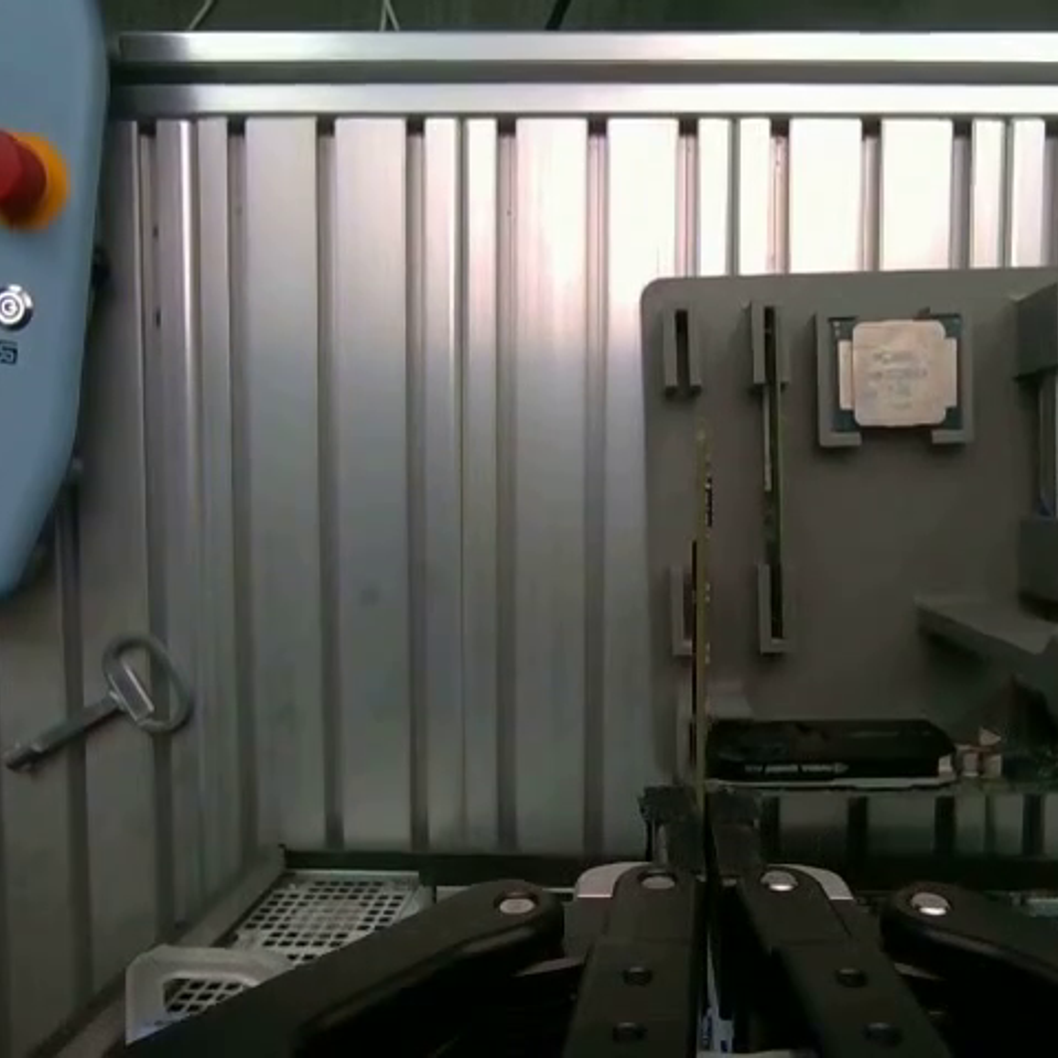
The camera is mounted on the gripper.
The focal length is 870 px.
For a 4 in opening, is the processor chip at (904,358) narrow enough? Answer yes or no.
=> yes
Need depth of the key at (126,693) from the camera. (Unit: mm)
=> Roughly 382 mm from the viewpoint.
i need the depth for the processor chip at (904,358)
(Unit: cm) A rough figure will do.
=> About 35 cm from the camera.
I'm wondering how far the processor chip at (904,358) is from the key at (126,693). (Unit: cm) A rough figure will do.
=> Roughly 37 cm.
